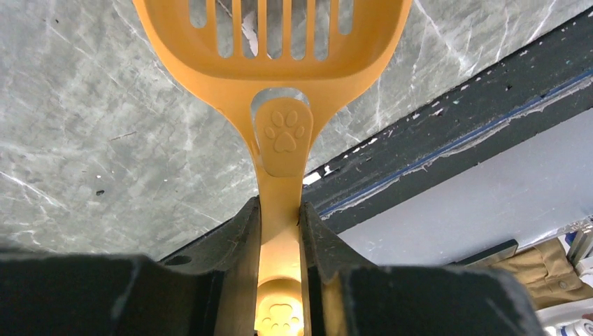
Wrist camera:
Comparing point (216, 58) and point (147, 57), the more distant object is point (147, 57).
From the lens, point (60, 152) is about 19.2 cm away.
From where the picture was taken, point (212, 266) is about 7.0 cm away.
